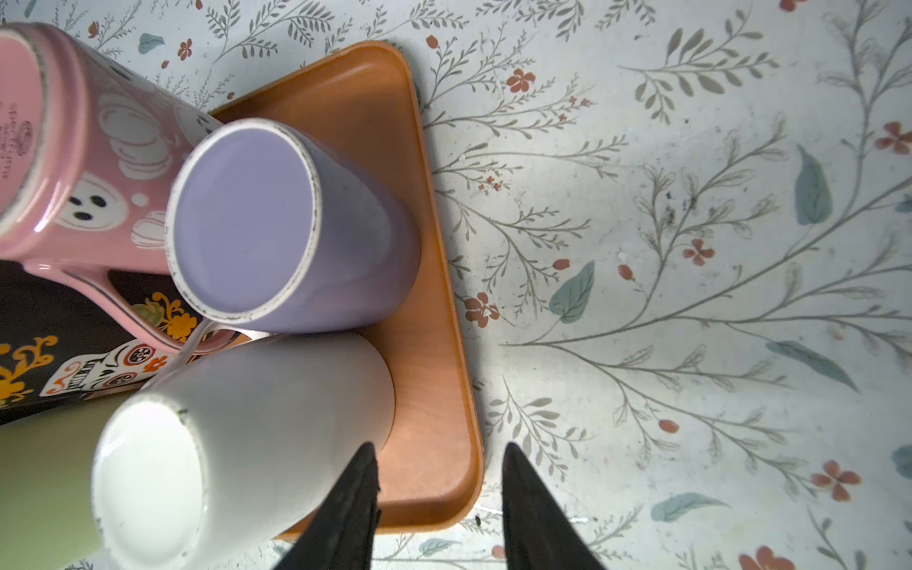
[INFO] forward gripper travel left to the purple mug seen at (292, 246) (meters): 0.045
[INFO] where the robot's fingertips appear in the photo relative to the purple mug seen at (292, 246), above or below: below
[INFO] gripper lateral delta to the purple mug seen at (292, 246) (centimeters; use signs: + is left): +5.1
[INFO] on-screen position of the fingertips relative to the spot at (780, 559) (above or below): above
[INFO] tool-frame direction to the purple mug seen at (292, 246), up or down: up
